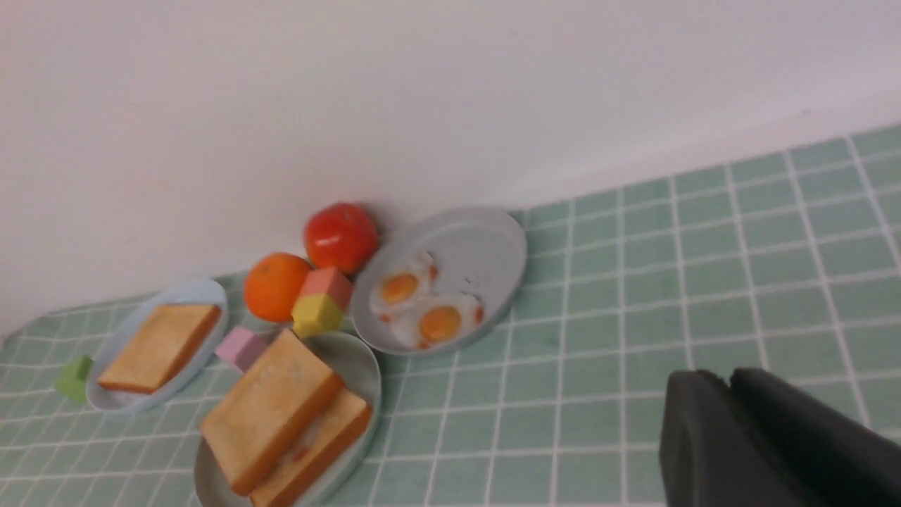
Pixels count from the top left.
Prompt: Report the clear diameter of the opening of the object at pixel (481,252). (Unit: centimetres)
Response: 17.4

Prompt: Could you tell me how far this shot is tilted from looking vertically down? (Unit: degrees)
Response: 53

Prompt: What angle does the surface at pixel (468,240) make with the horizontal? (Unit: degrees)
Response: 2

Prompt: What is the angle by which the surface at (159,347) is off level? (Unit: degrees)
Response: 1

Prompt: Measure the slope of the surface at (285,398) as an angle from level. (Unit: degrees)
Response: 10

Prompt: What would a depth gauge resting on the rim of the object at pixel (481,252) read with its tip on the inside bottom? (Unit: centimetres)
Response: 1.4

